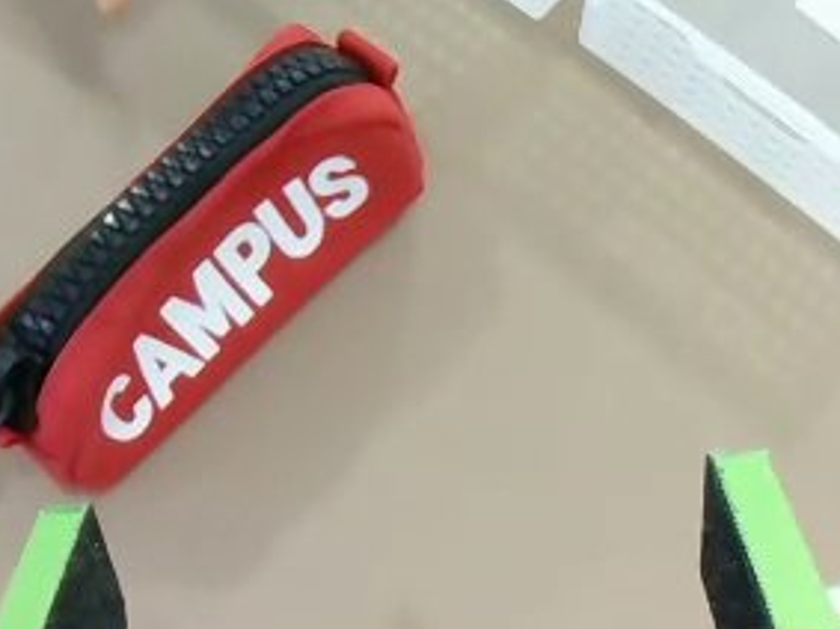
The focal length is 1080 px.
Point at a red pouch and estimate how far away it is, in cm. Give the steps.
Position in the image: (298, 170)
Opposite edges: (11, 445), (396, 69)
Size in the image = sqrt((396 - 11)^2 + (445 - 69)^2) = 538 px
True size ≈ 21.4 cm
Depth = focal length * true size / size in the image = 1080 * 21.4 / 538 = 43.0 cm
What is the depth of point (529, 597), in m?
0.426
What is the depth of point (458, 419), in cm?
45.7
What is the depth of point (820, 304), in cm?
47.7
